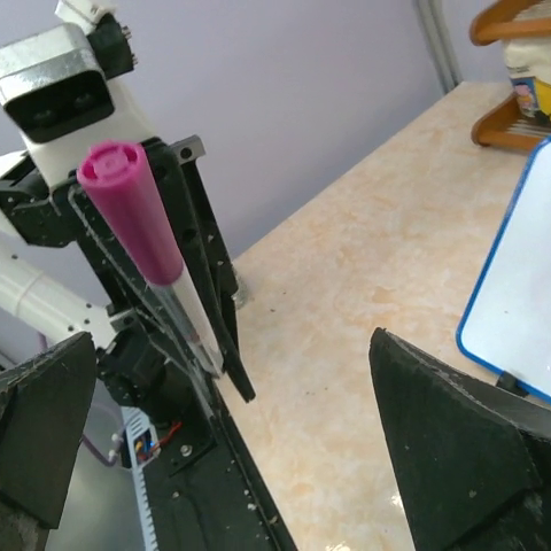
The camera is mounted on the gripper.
Operator: Tell me how far the end effector's fingertips are from the whiteboard located at x=538, y=316. In centimetres, please.
Robot: 33.3
Operator: For the pink-ended marker located at x=115, y=175, what's the left/right correction for the gripper? In centimetres, please.
Robot: left: 2.0
